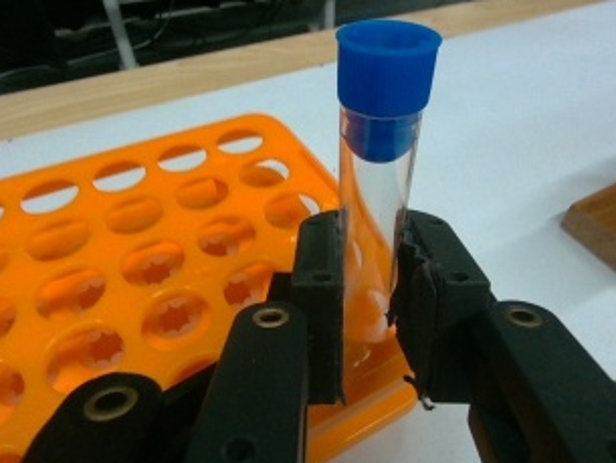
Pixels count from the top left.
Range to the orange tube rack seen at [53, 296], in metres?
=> 0.12
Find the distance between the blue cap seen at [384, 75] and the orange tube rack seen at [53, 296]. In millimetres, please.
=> 111
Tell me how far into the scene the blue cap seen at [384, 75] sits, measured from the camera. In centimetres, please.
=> 6
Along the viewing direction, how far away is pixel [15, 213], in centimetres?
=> 14
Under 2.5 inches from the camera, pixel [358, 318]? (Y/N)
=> N.
